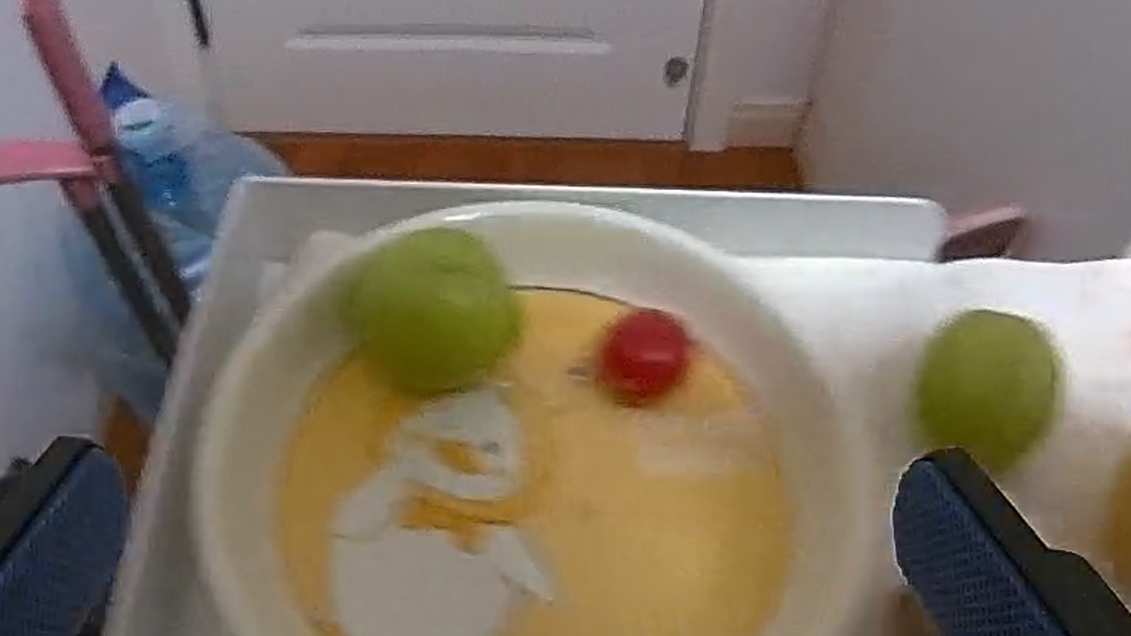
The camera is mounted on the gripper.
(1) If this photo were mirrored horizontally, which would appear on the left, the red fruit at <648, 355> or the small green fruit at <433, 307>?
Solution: The red fruit
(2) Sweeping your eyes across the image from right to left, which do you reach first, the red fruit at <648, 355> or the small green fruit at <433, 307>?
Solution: The red fruit
